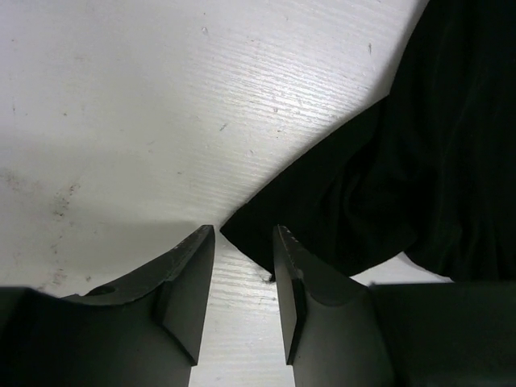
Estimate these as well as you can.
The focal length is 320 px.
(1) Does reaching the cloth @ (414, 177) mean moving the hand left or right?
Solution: right
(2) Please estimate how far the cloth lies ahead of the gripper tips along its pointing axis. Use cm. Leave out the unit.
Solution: 4.4
